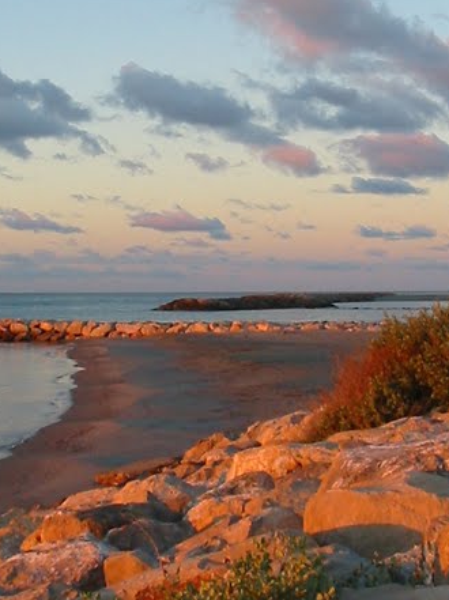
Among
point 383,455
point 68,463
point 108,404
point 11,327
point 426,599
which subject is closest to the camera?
point 426,599

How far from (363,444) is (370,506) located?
4.22 metres

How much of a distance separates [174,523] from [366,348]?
19.6 feet

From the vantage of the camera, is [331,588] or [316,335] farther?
[316,335]

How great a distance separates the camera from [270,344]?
41.9m

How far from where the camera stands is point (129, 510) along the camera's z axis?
10850mm

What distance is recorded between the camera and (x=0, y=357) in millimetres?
45102

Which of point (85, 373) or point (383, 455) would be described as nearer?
point (383, 455)

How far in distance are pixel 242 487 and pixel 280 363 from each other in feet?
73.8

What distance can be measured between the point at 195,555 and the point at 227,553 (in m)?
0.44

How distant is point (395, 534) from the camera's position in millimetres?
6473

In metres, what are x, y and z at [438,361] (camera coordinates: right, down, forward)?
(2.64, 0.75, 14.19)

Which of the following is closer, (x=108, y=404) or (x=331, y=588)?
(x=331, y=588)

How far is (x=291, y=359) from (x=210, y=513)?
2492cm

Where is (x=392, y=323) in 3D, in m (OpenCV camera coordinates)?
(2.20, 0.30, 15.05)

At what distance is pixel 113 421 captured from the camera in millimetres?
22907

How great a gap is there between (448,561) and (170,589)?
1439 millimetres

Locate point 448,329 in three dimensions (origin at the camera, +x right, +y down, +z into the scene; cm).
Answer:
(287, 38, 1480)

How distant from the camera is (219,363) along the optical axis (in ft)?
114

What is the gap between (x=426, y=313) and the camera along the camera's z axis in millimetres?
15656

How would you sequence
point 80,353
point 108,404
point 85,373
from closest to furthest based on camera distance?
1. point 108,404
2. point 85,373
3. point 80,353

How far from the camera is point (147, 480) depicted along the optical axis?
1230 cm

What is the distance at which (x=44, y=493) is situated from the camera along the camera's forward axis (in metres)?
15.7
